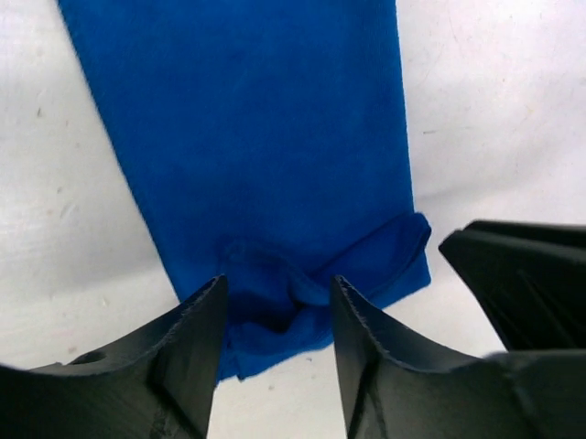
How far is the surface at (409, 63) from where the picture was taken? Depth: 19.7 cm.
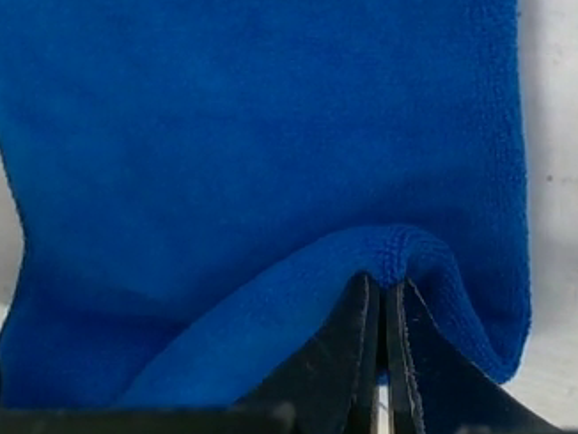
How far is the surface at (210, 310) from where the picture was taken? Depth: 19.6 cm.
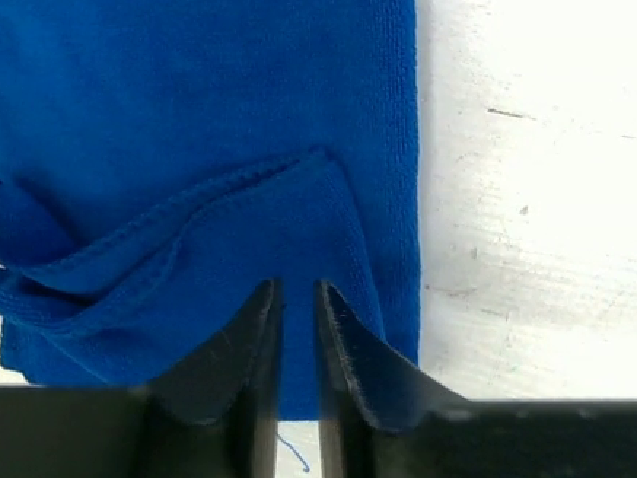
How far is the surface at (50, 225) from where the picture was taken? Depth: 18.6 cm.
